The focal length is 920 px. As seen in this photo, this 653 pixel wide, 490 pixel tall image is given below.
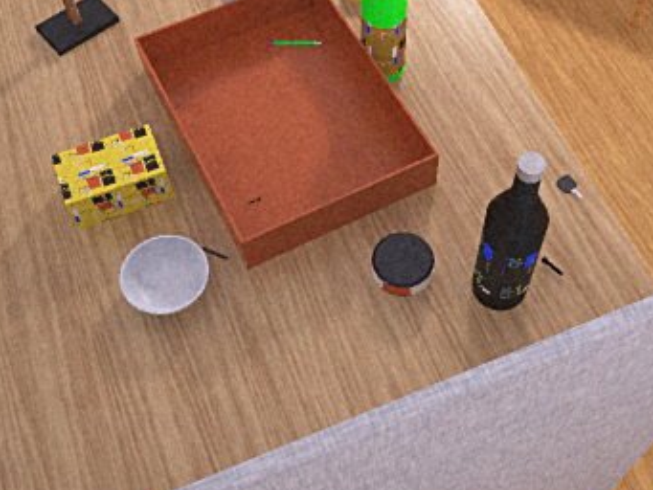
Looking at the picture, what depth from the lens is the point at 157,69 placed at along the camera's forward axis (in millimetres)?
1452

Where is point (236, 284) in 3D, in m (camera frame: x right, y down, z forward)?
(-0.122, 0.053, 1.267)

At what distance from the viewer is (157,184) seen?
1300mm

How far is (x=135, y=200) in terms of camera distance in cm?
131.0

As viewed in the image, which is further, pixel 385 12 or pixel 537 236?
pixel 385 12

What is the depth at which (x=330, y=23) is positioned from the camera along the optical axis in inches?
57.63

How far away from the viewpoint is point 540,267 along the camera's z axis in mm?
1259

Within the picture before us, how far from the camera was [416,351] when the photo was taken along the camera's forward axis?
47.54 inches

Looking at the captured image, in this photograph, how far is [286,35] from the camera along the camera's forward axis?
1477 millimetres

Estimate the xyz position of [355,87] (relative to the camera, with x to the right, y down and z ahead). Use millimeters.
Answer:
(45, -246, 1420)

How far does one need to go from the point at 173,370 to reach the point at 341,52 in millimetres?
574

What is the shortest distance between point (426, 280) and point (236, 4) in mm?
540

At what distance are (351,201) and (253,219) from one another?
149 mm

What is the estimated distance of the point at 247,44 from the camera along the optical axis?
1470 millimetres

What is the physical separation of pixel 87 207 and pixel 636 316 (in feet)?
2.507
